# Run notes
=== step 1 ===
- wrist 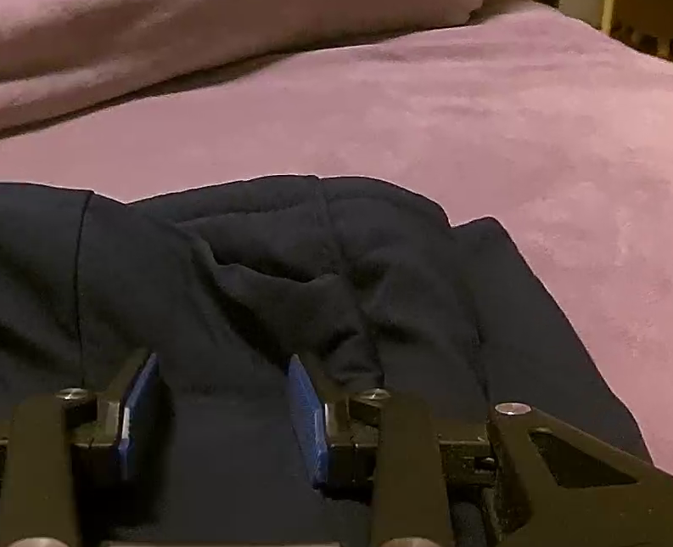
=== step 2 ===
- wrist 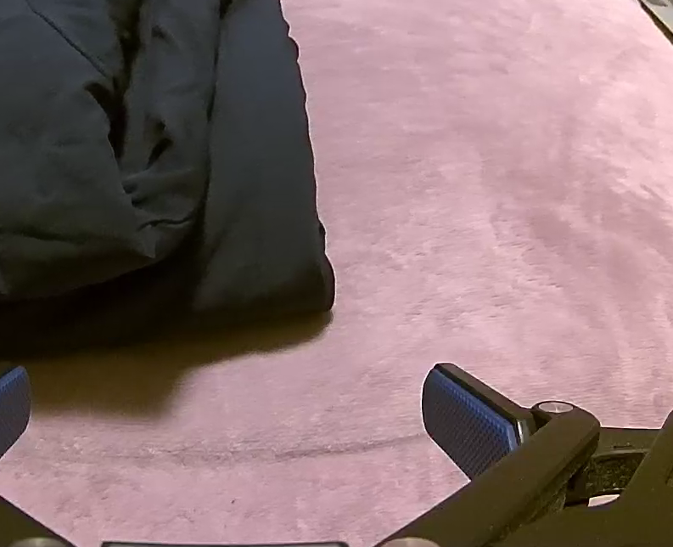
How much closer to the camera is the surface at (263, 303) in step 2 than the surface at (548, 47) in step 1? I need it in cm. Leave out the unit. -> 16
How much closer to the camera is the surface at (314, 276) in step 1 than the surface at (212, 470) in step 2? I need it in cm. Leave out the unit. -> 10
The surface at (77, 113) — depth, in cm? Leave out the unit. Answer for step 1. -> 47
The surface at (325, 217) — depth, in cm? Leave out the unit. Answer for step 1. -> 17
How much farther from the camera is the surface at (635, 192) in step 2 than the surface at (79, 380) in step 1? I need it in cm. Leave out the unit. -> 24
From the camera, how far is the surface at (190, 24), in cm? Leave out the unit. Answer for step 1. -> 45
